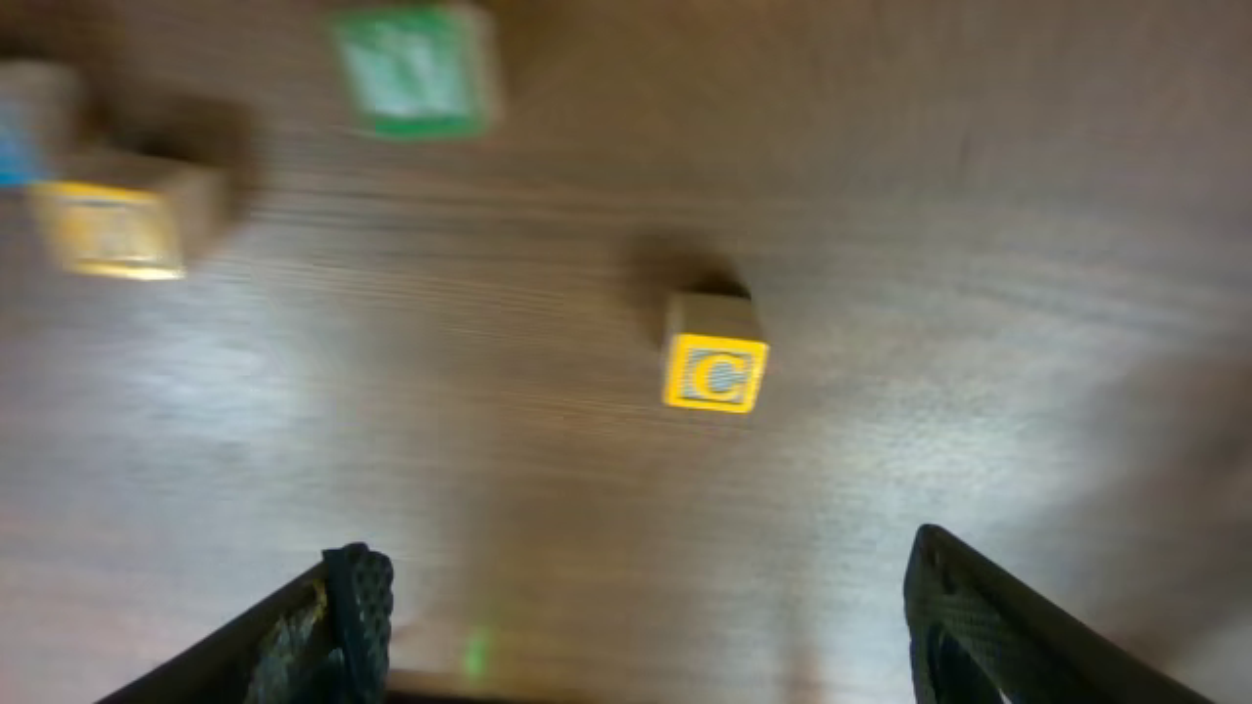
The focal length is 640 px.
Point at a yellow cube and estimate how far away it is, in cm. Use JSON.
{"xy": [718, 349], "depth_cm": 19.3}
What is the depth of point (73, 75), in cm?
18.9
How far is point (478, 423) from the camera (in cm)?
25.8
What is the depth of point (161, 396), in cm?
25.9
